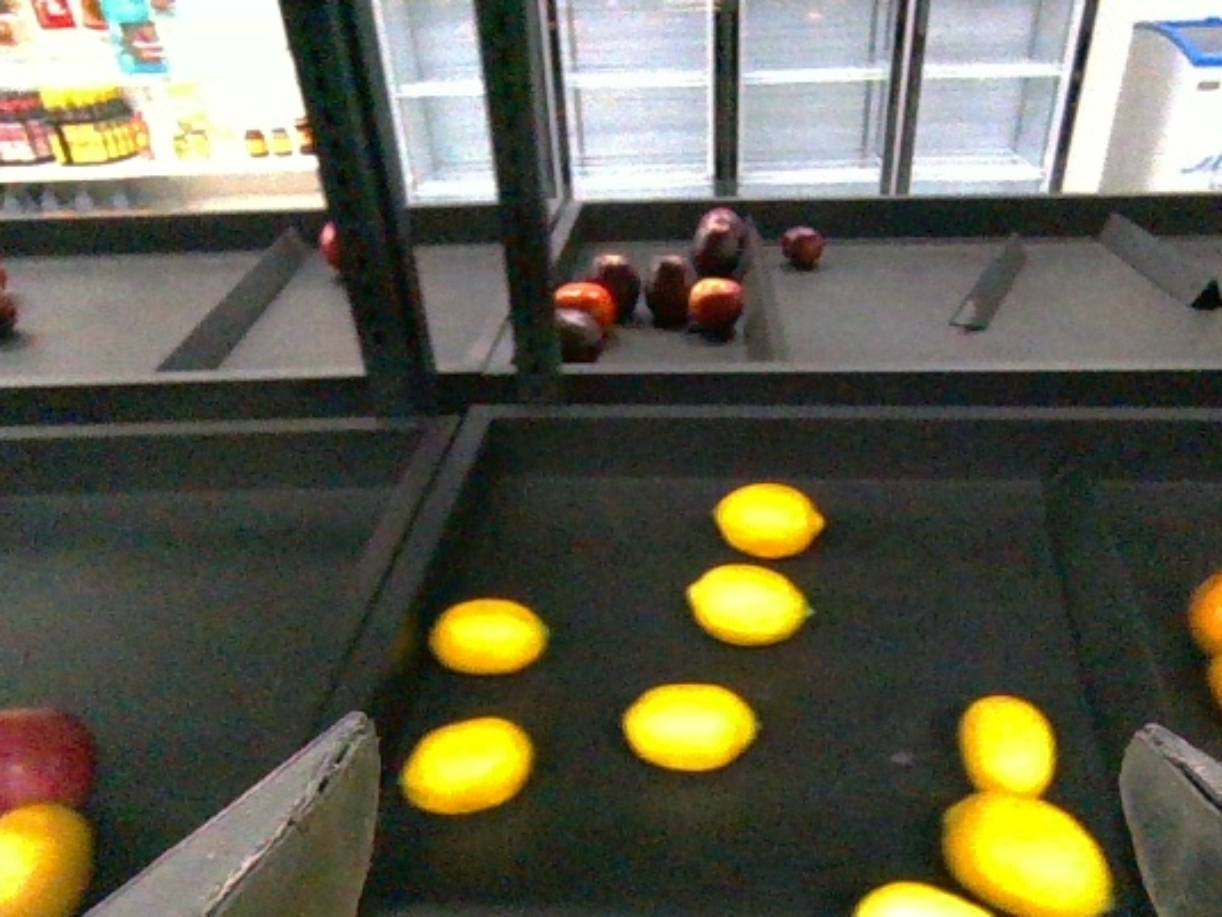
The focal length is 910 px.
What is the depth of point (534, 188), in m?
0.835
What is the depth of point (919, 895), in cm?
48.4
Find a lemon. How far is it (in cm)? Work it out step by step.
Position in the image: (694, 724)
Edges: (623, 728), (758, 728)
Size in the image = 758 − 623 = 135 px
Physical size ≈ 9.2 cm
Distance from the camera = focal length × physical size / size in the image = 910 × 9.2 / 135 = 62.0 cm
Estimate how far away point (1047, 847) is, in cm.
50.0
